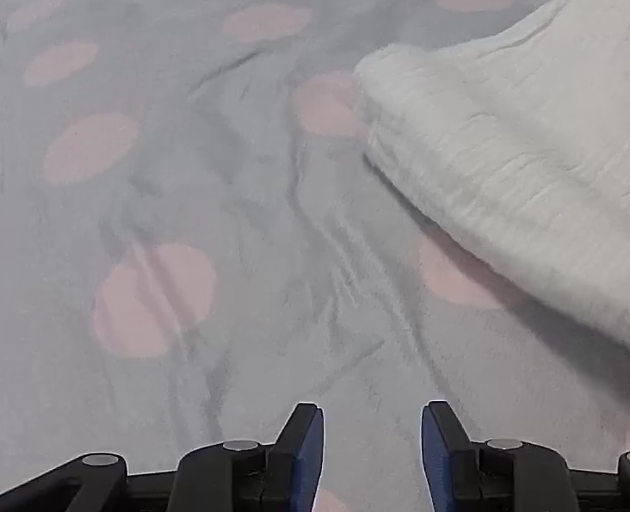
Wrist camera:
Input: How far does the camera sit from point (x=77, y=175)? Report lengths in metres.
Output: About 0.395 m.
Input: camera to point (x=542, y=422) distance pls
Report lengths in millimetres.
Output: About 251 mm.
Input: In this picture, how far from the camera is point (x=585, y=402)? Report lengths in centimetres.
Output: About 25.3 cm.
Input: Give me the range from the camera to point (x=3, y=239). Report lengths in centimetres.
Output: About 36.7 cm.
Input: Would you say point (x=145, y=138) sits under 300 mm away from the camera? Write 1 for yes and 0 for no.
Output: 0
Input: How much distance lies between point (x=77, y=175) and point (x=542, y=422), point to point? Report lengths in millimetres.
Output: About 312 mm.
